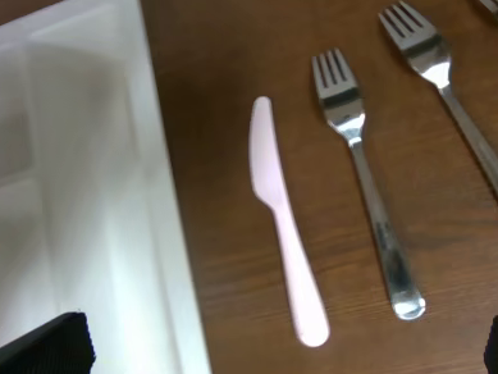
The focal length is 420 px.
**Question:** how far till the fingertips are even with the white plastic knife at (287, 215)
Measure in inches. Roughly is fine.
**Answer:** about 7 inches

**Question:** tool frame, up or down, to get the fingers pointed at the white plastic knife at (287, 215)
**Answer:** down

